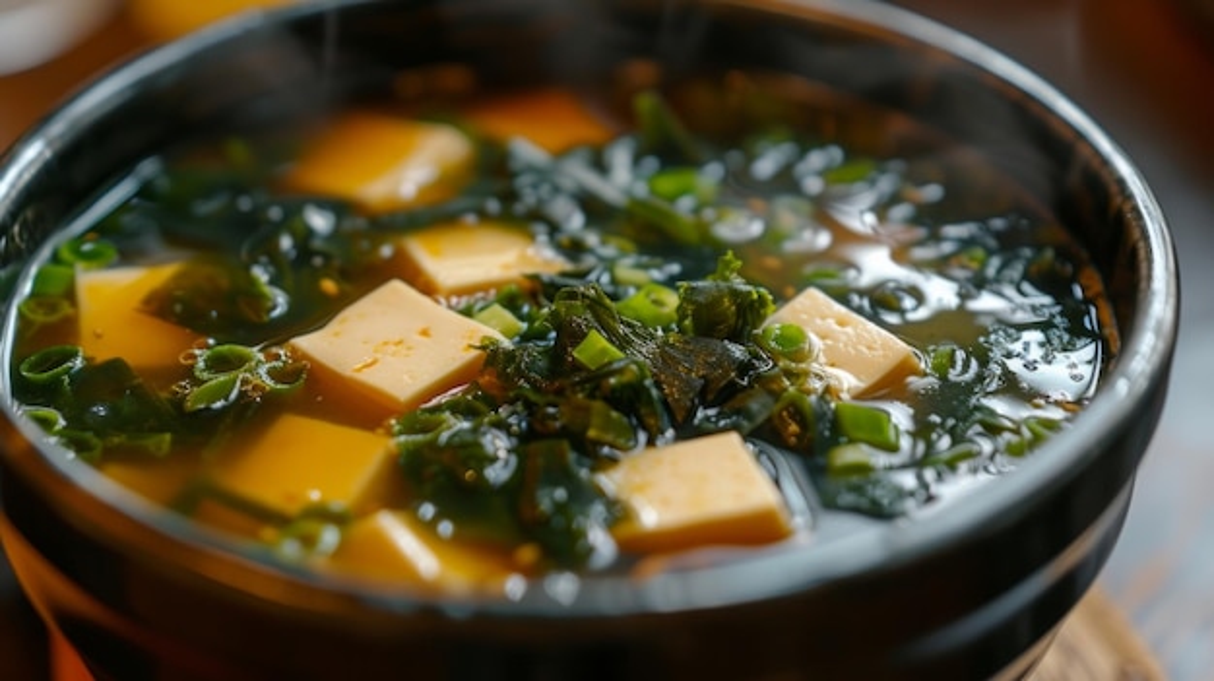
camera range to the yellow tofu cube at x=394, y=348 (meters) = 0.27
